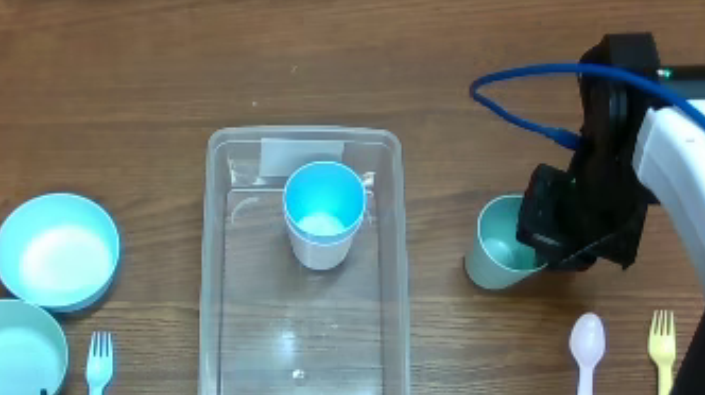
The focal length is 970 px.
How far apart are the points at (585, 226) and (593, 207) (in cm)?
2.7
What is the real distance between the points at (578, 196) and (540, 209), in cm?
4.8
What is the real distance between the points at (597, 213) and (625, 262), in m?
0.07
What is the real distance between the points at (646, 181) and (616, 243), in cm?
17.5
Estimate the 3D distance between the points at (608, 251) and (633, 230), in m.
0.03
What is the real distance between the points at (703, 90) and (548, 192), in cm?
19.4
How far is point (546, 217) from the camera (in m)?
0.83
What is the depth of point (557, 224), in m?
0.82
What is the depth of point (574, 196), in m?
0.79
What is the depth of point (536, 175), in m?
0.84
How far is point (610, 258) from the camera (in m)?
0.82
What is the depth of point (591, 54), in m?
0.78
